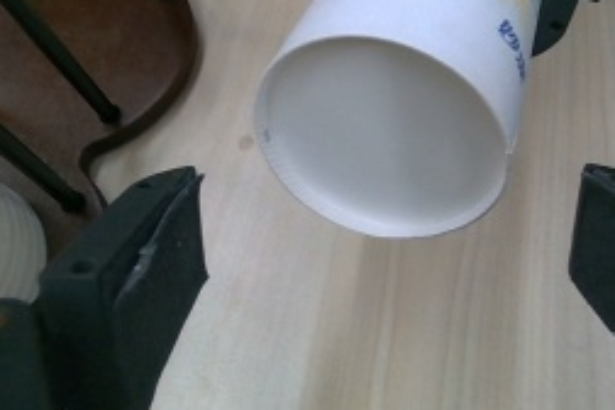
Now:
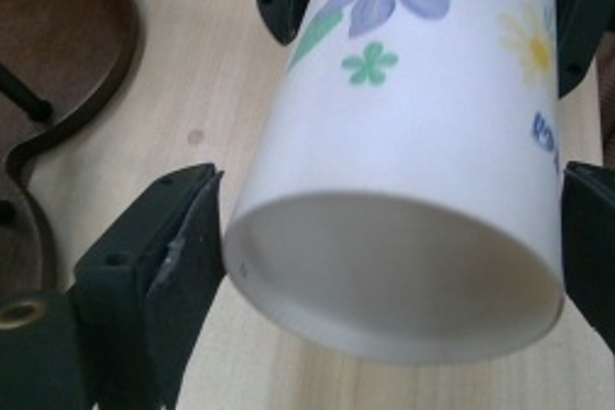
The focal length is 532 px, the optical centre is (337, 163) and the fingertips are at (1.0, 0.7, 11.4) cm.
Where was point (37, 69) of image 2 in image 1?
[109, 77]
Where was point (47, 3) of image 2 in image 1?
[119, 19]
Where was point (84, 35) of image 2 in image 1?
[150, 48]
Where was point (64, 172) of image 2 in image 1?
[128, 169]
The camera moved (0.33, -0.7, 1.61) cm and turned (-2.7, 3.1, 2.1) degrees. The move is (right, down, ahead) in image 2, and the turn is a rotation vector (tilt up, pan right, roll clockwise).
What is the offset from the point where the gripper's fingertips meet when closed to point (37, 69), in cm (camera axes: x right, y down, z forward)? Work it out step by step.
Match in image 1: (109, 77)
Lens distortion: small
Without the rotation = (109, 77) rotated by (2.7, -3.1, -2.1) degrees = (68, 58)
Disparity in x = 68 − 37 = 31 px
Pixels from centre = 68 − 337 = -269 px
Depth = (focal length × move right − pixels from centre × move ahead) ÷ disparity = (532 × 0.33 − (-269) × 1.61) ÷ 31 = (175.56 − (-433.09)) ÷ 31 = 608.65 ÷ 31 = 19.6 cm
Right of the camera = (x − centre x) × depth ÷ focal length = (37 − 337) × 19.6 ÷ 532 = -11.1 cm
Down from the camera = (y − centre y) × depth ÷ focal length = (69 − 163) × 19.6 ÷ 532 = -3.5 cm
From the fingertips = (right, down, depth) − fingertips = (-11.1, -3.5, 19.6) − (1.0, 0.7, 11.4) = (-12.1, -4.2, 8.2) cm
Is that point where the fingertips would close? no
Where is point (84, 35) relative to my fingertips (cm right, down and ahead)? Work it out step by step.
Match in image 1: (150, 48)
Lens distortion: small
Without the rotation = (150, 48) rotated by (2.7, -3.1, -2.1) degrees = (110, 26)
Disparity in x = 110 − 84 = 26 px
Pixels from centre = 110 − 337 = -227 px
Depth = (focal length × move right − pixels from centre × move ahead) ÷ disparity = (532 × 0.33 − (-227) × 1.61) ÷ 26 = (175.56 − (-365.47)) ÷ 26 = 541.03 ÷ 26 = 20.8 cm
Right of the camera = (x − centre x) × depth ÷ focal length = (84 − 337) × 20.8 ÷ 532 = -9.9 cm
Down from the camera = (y − centre y) × depth ÷ focal length = (35 − 163) × 20.8 ÷ 532 = -5.0 cm
From the fingertips = (right, down, depth) − fingertips = (-9.9, -5.0, 20.8) − (1.0, 0.7, 11.4) = (-10.9, -5.7, 9.4) cm
Is that point where the fingertips would close? no
